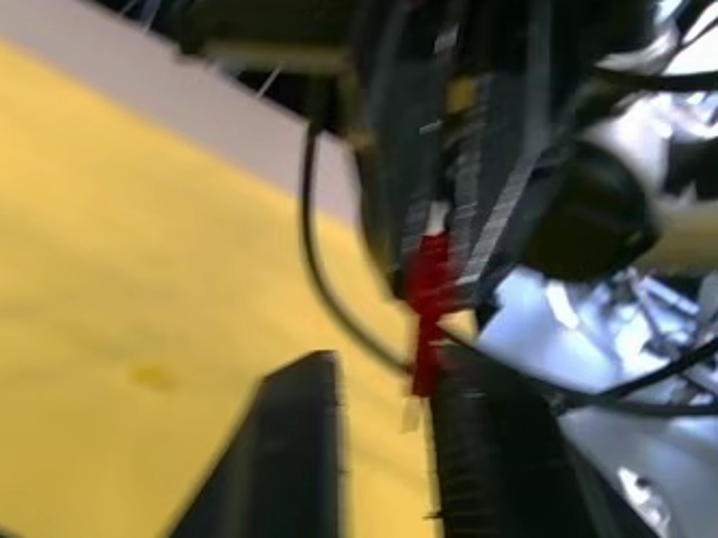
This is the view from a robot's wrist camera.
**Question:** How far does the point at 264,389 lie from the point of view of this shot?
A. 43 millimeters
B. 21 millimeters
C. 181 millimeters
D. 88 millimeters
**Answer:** D

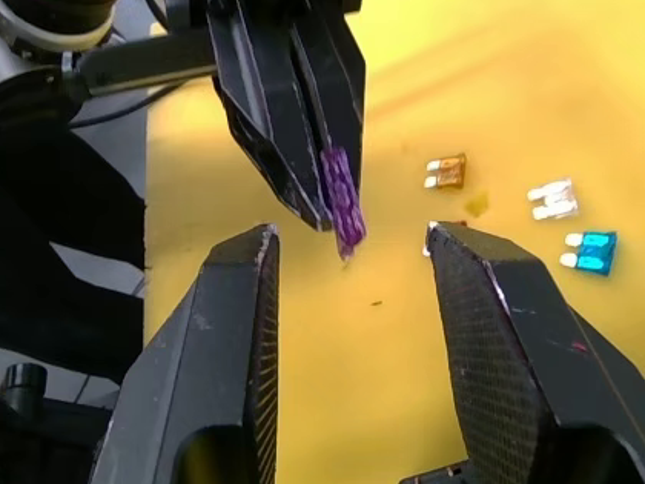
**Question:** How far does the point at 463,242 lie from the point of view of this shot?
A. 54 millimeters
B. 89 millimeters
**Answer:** B

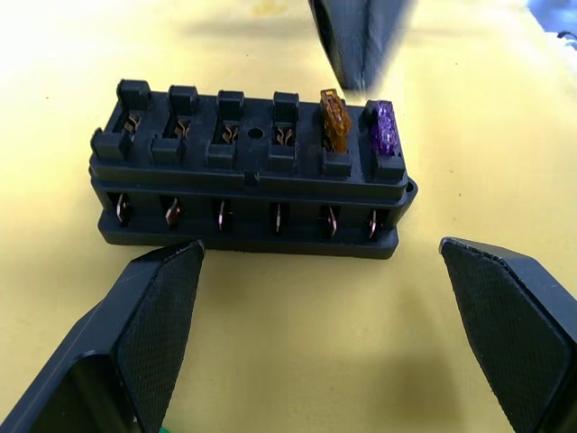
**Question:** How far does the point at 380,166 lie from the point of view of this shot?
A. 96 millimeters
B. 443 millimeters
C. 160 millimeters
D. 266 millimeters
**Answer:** A

